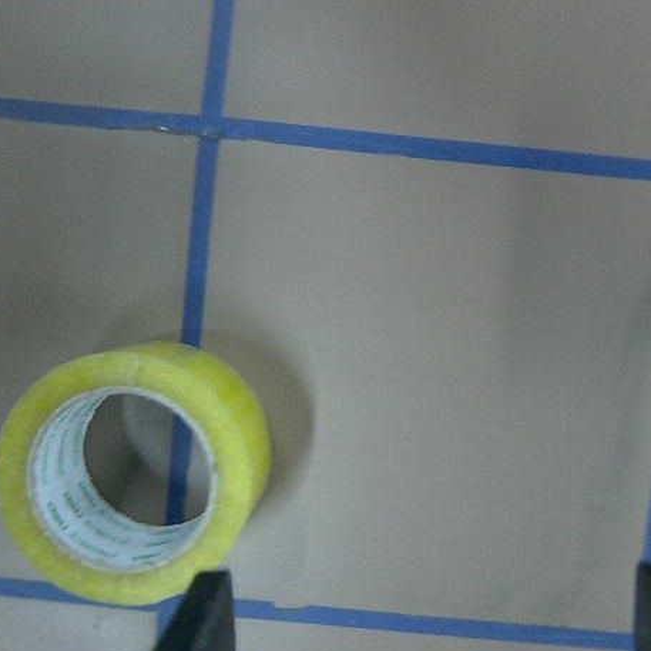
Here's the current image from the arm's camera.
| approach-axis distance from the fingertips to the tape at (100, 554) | 13.4cm |
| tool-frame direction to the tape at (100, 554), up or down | down |
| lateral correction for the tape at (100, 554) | left |
